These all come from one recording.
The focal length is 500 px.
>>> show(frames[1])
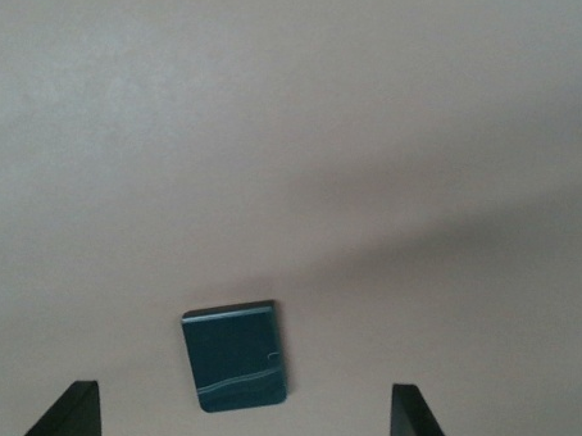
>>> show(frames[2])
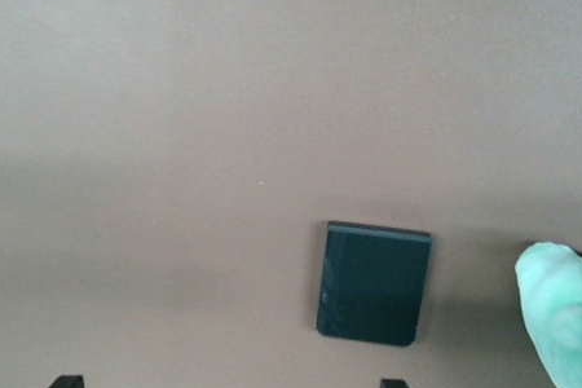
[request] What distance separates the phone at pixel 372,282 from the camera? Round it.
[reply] about 14 inches
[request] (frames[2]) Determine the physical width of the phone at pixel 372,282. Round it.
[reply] about 3 inches
